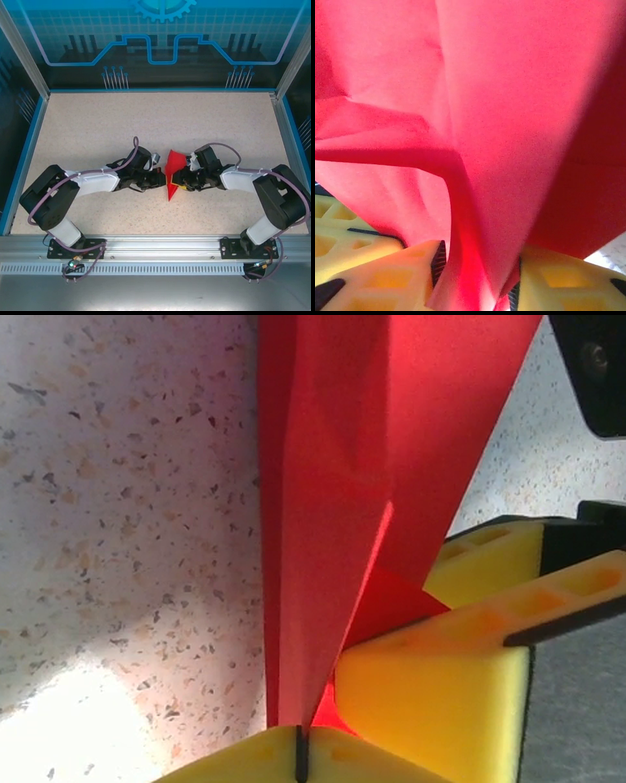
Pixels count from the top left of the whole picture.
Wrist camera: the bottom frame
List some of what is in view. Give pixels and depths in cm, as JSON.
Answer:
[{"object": "red paper", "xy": [361, 455], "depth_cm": 11.0}]

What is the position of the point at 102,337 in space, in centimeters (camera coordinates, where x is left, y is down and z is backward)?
(4.4, -4.4, -10.5)

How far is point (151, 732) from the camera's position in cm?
12.3

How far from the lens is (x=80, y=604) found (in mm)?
107

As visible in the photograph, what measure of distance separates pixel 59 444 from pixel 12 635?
4.0cm

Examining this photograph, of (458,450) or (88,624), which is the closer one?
(88,624)

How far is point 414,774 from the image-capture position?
7.0 cm

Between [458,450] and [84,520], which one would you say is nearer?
[84,520]

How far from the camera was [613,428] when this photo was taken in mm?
139

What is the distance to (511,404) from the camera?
24.1cm

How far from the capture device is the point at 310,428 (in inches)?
4.53

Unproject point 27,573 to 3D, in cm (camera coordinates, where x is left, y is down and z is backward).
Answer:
(5.7, 0.5, -9.9)

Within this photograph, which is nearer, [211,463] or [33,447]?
[33,447]

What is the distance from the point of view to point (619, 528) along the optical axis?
13.3 centimetres

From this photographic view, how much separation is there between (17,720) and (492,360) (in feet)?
0.452

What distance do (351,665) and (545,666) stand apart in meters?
0.037

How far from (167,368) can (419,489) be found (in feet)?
0.220

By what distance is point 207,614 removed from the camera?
0.131m
